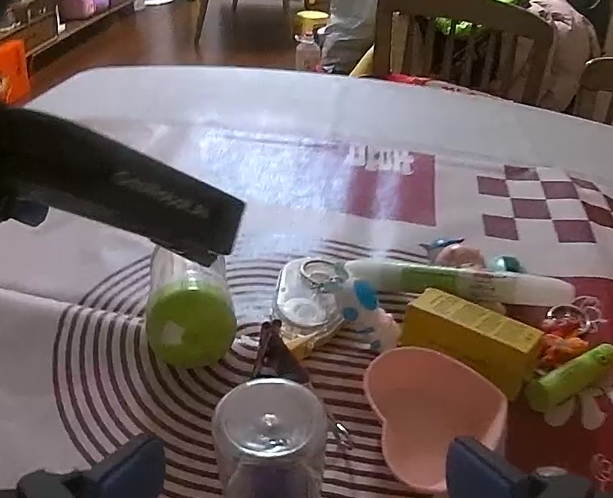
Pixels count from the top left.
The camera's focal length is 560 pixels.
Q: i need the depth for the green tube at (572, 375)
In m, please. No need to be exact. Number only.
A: 0.27
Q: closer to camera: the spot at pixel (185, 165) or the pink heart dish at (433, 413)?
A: pink heart dish at (433, 413)
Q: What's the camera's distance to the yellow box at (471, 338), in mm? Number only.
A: 274
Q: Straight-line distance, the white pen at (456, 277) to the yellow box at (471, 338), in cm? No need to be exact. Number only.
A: 5
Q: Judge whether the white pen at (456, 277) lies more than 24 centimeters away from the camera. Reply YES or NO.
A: YES
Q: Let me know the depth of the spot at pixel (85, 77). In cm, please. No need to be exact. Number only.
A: 68
